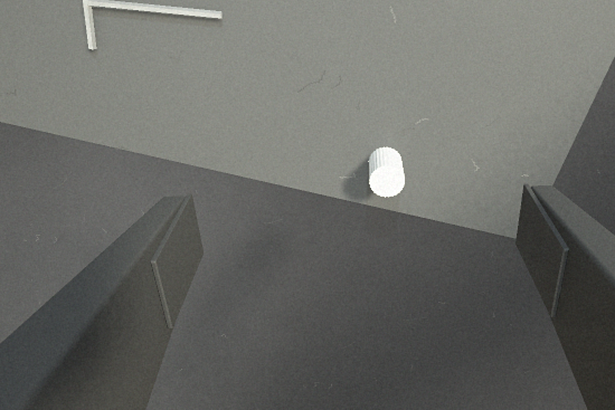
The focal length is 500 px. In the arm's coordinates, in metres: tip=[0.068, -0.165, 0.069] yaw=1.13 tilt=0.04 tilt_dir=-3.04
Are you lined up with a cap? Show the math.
Cap: pixel (386, 172)
Where the gripper would land: (359, 71)
Gap right in the picture ≈ 0.011 m
Gap up in the picture ≈ -0.041 m
Picture right, in the arm's axes = (cos(yaw), sin(yaw)) = (cos(1.13), sin(1.13)) = (0.427, 0.904)
Picture up, in the arm's axes = (-sin(yaw), cos(yaw)) = (-0.904, 0.427)
Move = gap right · picture right + gap up · picture up = 0.011 · (0.427, 0.904) + (-0.041) · (-0.904, 0.427) = (0.042, -0.008) m
New position = tip + move = (0.068, -0.165) + (0.042, -0.008) = (0.110, -0.173) m
Length of the move = √(0.042² + (-0.008)²) = 0.043 m
Lined up (within 0.02 m)? 0.043 ≥ 0.02, so no
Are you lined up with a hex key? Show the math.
Hex key: pixel (140, 8)
Where the gripper would land: (359, 71)
Gap right in the picture ≈ -0.090 m
Gap up in the picture ≈ 0.029 m
Picture right, in the arm's axes = (cos(yaw), sin(yaw)) = (cos(1.13), sin(1.13)) = (0.427, 0.904)
Picture up, in the arm's axes = (-sin(yaw), cos(yaw)) = (-0.904, 0.427)
Move = gap right · picture right + gap up · picture up = -0.090 · (0.427, 0.904) + 0.029 · (-0.904, 0.427) = (-0.065, -0.069) m
New position = tip + move = (0.068, -0.165) + (-0.065, -0.069) = (0.003, -0.234) m
Length of the move = √((-0.065)² + (-0.069)²) = 0.095 m
Lined up (within 0.02 m)? 0.095 ≥ 0.02, so no
